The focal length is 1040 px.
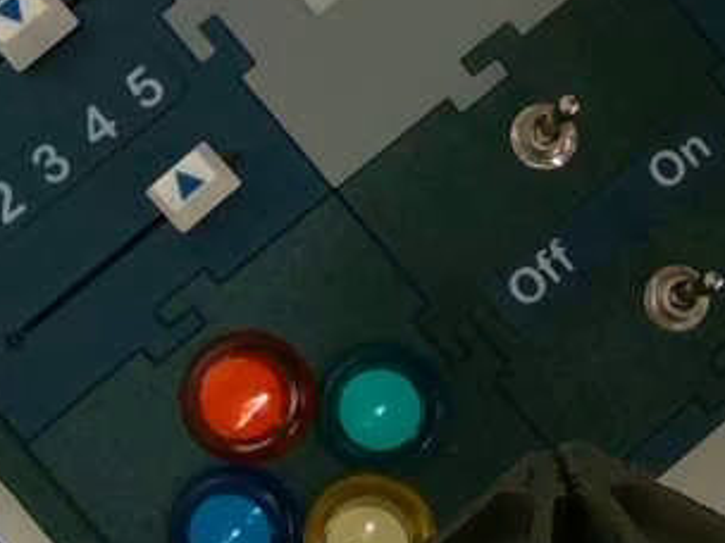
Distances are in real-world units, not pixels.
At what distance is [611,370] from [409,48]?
0.320 ft

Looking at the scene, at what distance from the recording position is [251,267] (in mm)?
267

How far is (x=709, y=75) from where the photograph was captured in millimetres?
262

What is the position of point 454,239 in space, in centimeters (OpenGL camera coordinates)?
(2.4, 0.8, -26.4)

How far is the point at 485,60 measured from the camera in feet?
0.872

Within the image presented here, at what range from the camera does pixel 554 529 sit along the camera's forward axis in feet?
0.348

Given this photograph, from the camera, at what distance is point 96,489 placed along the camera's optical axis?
265 millimetres

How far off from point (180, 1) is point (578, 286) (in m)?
0.124

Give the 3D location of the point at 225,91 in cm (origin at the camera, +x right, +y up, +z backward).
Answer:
(-3.3, 4.5, -26.9)

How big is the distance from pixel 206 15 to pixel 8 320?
9.1 cm

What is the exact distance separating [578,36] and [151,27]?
10.8 cm

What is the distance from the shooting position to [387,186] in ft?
0.871

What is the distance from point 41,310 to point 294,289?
63mm

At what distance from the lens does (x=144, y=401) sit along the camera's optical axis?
0.873ft

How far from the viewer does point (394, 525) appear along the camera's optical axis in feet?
0.829

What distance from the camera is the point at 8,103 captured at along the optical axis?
27.2 cm

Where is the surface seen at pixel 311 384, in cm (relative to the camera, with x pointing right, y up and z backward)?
(-1.2, -2.9, -26.3)

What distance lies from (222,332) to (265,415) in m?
0.025
